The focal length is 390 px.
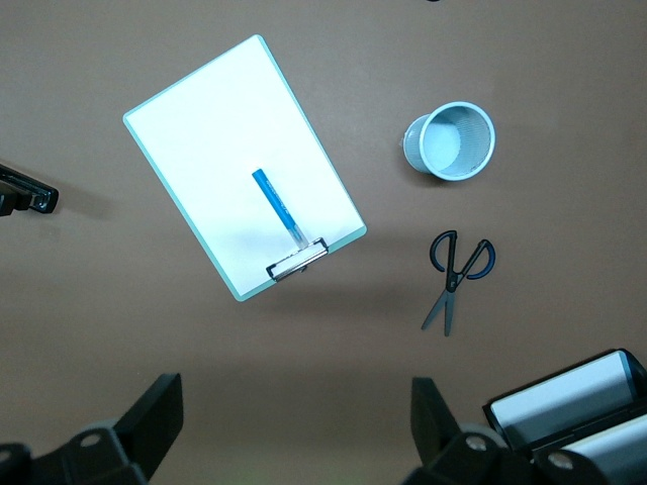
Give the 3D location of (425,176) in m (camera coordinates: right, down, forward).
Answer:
(0.141, -0.097, 0.558)

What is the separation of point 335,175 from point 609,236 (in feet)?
1.375

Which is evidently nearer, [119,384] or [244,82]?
[244,82]

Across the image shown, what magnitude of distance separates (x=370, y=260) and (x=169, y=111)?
35.1cm

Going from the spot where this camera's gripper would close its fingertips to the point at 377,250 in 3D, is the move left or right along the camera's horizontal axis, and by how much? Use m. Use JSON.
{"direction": "right", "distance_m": 0.087}

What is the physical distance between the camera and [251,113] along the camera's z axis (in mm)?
537

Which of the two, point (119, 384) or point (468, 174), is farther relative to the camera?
point (119, 384)

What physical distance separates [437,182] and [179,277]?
40.2 centimetres

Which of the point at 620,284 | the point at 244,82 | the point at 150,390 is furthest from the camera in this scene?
the point at 620,284

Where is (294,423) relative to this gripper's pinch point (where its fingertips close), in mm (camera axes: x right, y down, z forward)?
(-40, 230, 463)

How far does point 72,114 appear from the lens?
1.754 feet

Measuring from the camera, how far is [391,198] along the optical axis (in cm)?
56.3

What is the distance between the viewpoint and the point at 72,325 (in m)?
0.591

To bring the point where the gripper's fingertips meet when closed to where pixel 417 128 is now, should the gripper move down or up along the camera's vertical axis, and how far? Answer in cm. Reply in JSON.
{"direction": "up", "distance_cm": 20.3}

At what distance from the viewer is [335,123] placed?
1.781ft

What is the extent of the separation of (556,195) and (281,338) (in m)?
0.459

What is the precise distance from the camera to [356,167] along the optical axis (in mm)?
554

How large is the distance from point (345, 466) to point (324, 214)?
0.419 metres

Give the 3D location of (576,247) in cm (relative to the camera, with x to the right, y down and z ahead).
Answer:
(37.5, 0.4, 58.0)

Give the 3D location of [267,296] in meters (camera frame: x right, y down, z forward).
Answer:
(-0.088, 0.078, 0.587)

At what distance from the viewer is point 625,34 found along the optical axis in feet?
1.728

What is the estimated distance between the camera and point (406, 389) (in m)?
0.619

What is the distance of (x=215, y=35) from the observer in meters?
0.520

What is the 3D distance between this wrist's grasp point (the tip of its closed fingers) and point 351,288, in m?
0.426

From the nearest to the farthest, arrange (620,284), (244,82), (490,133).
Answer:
(490,133) → (244,82) → (620,284)

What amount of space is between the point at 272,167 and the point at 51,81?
320 mm

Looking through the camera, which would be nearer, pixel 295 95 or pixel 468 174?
pixel 468 174
